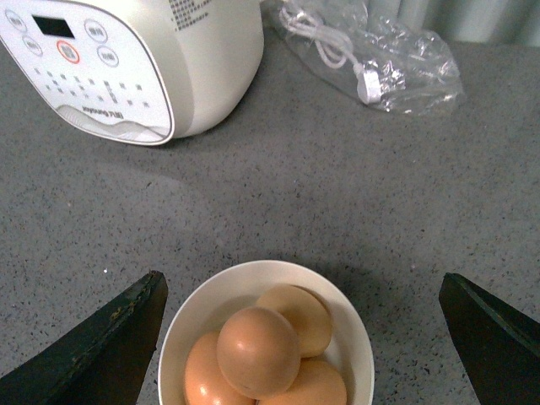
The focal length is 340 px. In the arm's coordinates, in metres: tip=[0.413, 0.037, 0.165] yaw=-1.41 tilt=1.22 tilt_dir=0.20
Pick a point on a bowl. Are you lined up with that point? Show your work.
Bowl: pixel (346, 325)
Where the gripper would land, going straight down: (302, 359)
Gap right in the image ≈ 0.027 m
Gap up in the image ≈ 0.026 m
Image right, in the arm's axes = (cos(yaw), sin(yaw)) = (cos(-1.41), sin(-1.41)) = (0.160, -0.987)
Image up, in the arm's axes = (-sin(yaw), cos(yaw)) = (0.987, 0.160)
Move = gap right × image right + gap up × image up = 0.027 × (0.160, -0.987) + 0.026 × (0.987, 0.160) = (0.030, -0.022) m
New position = tip + move = (0.413, 0.037) + (0.030, -0.022) = (0.443, 0.015) m
Length of the move = √(0.030² + (-0.022)²) = 0.037 m
Lined up (within 0.02 m)? 0.037 ≥ 0.02, so no
